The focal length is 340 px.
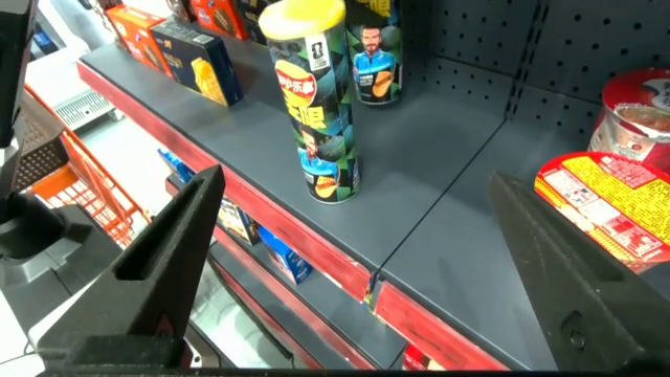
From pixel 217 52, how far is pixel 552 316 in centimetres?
54.7

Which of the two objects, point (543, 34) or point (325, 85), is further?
point (543, 34)

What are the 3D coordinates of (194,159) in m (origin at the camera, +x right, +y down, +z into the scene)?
(-0.217, -0.043, 0.530)

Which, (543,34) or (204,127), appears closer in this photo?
(543,34)

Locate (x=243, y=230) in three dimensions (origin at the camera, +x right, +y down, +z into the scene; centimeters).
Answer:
(-22.3, 10.7, 84.3)

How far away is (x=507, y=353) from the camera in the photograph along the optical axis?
0.277m

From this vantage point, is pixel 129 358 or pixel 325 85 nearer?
pixel 129 358

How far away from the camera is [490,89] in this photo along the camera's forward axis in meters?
0.471

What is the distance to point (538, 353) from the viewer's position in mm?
274

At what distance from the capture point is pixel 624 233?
223 millimetres

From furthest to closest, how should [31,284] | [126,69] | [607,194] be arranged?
1. [126,69]
2. [31,284]
3. [607,194]

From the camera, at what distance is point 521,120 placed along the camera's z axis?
0.454 meters

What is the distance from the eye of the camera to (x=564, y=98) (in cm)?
42.4

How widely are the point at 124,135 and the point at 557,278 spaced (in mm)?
2165

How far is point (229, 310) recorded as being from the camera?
1.355m

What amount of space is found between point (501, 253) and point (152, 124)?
1.896 feet

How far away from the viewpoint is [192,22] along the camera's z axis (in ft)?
2.731

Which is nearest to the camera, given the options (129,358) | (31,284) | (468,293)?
(129,358)

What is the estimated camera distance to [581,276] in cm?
7.6

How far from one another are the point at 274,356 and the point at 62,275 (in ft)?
2.838

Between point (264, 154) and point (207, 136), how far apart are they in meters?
0.110

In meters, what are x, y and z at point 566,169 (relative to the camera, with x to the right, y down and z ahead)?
(0.179, -0.014, 0.262)

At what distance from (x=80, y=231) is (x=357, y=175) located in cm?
48.0
